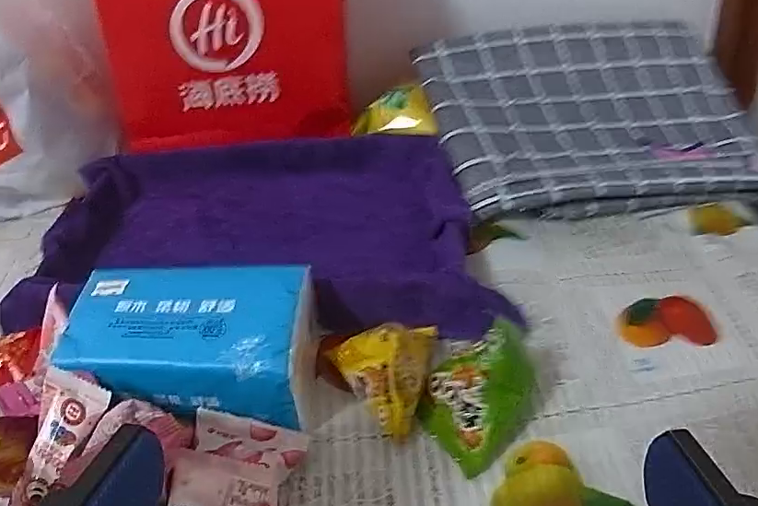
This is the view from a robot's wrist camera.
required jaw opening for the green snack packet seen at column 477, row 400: 6.9 cm
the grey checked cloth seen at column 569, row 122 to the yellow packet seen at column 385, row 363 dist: 34.8 cm
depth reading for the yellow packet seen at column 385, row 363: 29.9 cm
